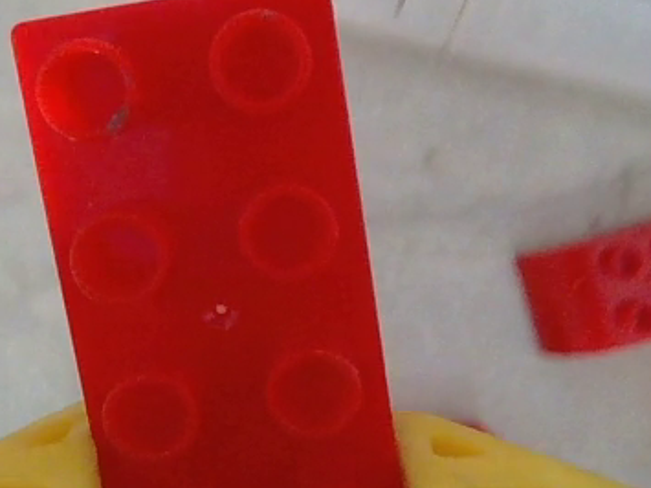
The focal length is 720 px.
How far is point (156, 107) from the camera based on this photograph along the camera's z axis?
0.067 m

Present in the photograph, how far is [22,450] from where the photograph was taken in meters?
0.077

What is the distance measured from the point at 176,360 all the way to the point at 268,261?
0.013 meters

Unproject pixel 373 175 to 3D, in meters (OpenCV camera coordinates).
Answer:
(0.015, -0.022, 0.231)

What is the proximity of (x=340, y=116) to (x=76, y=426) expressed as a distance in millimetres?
47

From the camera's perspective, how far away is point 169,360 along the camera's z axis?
71 millimetres

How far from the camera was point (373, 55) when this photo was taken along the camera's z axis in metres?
0.230

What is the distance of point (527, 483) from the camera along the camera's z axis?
0.243 feet

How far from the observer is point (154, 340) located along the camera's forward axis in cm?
7.1

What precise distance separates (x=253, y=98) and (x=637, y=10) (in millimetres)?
157

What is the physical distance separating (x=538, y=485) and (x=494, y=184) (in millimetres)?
169

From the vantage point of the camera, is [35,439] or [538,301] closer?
[35,439]

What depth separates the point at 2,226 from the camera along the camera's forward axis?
22.2 cm

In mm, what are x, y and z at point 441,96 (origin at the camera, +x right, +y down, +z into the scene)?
(37, -47, 232)

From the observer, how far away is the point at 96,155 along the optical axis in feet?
0.221

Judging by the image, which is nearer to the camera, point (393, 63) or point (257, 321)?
point (257, 321)

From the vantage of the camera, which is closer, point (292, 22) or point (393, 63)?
point (292, 22)

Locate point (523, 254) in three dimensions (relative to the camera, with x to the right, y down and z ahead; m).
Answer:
(0.061, 0.003, 0.232)

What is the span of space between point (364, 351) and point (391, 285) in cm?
16.0

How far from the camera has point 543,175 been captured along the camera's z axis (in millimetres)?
235
